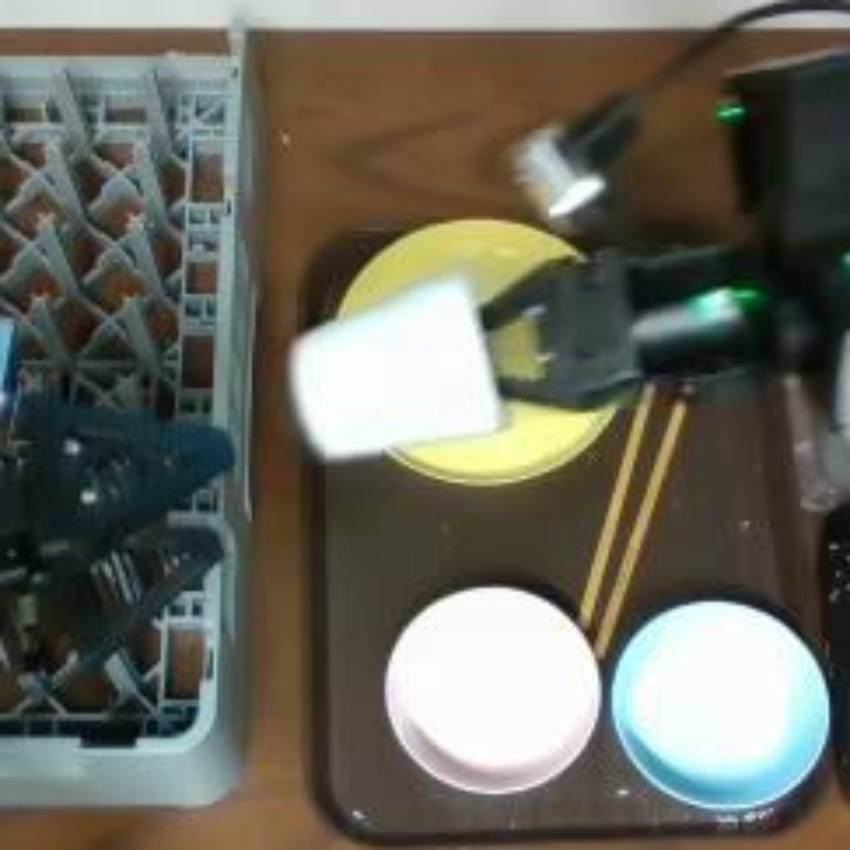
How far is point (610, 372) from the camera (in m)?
0.692
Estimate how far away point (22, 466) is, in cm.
56.9
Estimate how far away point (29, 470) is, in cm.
56.9
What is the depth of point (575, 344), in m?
0.718
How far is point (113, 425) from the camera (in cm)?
59.1
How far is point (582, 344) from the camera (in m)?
0.717
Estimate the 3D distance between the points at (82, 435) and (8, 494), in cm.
5.9
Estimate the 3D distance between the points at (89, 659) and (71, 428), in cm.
12.4
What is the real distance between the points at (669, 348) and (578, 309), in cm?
4.4
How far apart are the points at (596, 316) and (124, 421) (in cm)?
24.8
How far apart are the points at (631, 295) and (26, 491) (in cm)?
27.8
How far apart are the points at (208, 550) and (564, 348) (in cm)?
18.6
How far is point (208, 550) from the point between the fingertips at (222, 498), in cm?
4.5
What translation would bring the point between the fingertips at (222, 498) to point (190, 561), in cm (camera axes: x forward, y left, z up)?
3.6, 1.7, -2.5
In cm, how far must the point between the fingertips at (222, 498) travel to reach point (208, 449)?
4.9
